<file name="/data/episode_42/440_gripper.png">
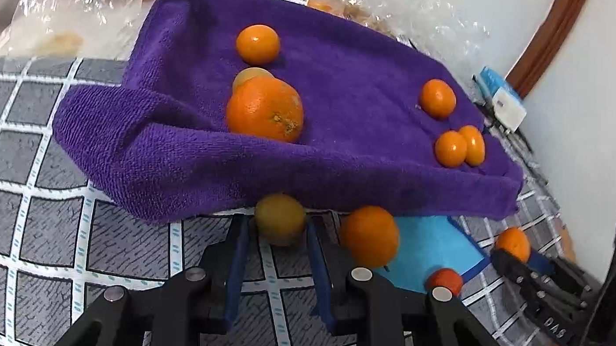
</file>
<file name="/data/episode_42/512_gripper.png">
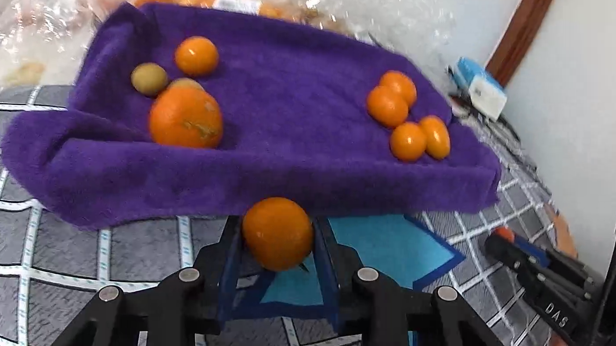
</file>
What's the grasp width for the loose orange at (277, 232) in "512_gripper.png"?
The width across the loose orange at (277, 232) in "512_gripper.png" works out to 2.8 cm.
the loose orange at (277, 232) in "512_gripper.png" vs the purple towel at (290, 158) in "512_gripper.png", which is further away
As for the loose orange at (277, 232) in "512_gripper.png" and the purple towel at (290, 158) in "512_gripper.png", the farther away is the purple towel.
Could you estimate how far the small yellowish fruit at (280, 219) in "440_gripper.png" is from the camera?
The small yellowish fruit at (280, 219) in "440_gripper.png" appears at a camera distance of 11.3 cm.
